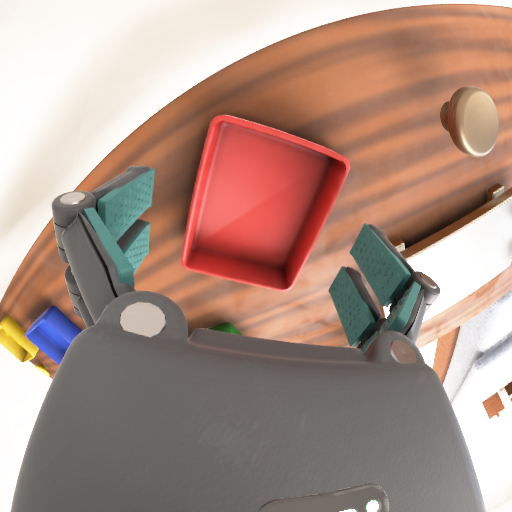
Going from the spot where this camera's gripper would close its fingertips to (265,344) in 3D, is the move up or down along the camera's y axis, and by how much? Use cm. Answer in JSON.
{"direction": "down", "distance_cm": 2.8}

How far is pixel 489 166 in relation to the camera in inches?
5.31

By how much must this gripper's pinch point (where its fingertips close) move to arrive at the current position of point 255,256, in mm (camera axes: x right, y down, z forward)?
(1, 11, 50)

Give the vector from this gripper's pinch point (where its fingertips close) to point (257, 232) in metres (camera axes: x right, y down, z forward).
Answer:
(0.002, -0.006, 0.039)

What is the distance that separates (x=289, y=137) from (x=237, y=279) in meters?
0.094

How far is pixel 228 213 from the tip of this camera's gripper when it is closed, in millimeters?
39

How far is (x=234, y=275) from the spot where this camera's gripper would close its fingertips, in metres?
0.043

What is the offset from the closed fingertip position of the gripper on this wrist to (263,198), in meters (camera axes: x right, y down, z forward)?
(0.006, -0.027, 0.025)

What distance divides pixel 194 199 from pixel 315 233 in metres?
0.074

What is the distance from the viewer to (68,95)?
0.586 ft

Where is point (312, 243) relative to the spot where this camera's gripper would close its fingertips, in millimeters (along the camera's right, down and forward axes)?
(36, 3, 18)

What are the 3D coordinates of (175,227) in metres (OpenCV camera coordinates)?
(-0.058, -0.020, 0.167)

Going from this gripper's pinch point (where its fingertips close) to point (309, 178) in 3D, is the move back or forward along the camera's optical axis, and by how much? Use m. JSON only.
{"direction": "forward", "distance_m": 0.018}

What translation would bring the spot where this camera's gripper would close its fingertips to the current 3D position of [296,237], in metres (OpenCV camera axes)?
(0.030, -0.003, 0.041)

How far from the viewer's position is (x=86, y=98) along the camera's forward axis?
0.220 m

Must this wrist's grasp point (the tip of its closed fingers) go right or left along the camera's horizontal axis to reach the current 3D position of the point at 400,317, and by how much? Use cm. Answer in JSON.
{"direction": "right", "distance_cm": 4.3}

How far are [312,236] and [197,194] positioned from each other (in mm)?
73

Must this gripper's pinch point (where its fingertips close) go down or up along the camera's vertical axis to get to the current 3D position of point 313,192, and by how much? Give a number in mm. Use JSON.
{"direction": "up", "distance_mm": 31}

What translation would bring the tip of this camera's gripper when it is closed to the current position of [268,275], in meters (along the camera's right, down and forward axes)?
(0.010, 0.024, 0.046)

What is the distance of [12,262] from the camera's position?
0.633 meters
